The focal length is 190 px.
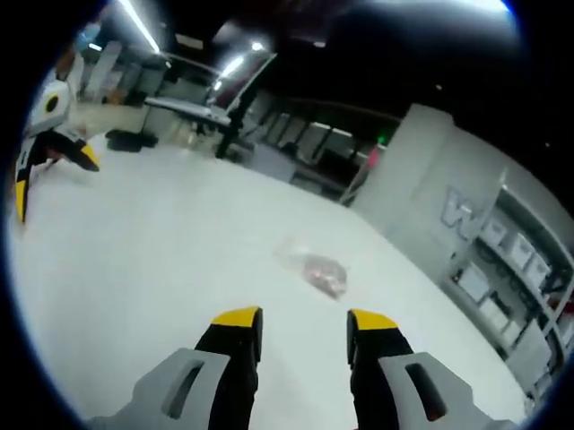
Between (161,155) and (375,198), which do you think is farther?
(375,198)

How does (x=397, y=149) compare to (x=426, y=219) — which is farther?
(x=397, y=149)

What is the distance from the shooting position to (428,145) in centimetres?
220.1

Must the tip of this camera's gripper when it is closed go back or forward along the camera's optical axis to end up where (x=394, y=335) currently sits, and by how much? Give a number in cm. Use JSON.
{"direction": "back", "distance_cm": 5.9}

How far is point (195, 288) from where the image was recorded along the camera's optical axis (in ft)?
0.518

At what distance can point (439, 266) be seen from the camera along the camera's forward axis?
189.6cm

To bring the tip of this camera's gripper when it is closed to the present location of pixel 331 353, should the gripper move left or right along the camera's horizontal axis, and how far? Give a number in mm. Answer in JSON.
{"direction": "right", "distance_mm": 24}

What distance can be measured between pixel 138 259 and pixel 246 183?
1.333 feet

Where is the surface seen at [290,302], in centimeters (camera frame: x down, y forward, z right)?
(9.6, 21.3, -1.0)

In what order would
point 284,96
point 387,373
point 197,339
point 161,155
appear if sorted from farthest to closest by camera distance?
1. point 284,96
2. point 161,155
3. point 197,339
4. point 387,373

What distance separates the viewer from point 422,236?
2.143 m

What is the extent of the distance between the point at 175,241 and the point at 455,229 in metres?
2.682

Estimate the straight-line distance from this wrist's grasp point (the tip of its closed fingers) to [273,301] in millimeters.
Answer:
90

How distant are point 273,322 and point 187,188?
28.1cm

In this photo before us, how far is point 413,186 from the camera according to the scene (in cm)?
233.0

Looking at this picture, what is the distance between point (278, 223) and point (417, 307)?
40.4 centimetres

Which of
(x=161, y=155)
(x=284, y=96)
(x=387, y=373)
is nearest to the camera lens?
(x=387, y=373)

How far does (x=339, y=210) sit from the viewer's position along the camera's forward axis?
88.7cm

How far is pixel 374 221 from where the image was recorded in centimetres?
269.4

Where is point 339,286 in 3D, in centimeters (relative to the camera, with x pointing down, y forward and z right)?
(10.8, 30.2, 6.8)

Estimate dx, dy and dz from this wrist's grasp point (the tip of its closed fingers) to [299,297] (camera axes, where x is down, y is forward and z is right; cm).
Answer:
(4.1, 10.0, -1.1)

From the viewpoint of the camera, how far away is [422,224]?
2167 mm

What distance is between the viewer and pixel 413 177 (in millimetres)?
2353

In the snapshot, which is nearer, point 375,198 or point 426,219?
point 426,219

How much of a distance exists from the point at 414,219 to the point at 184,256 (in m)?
2.695

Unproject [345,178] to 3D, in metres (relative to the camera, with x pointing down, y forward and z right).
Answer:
(-0.735, 3.114, 0.796)

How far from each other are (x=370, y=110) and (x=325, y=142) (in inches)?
48.35
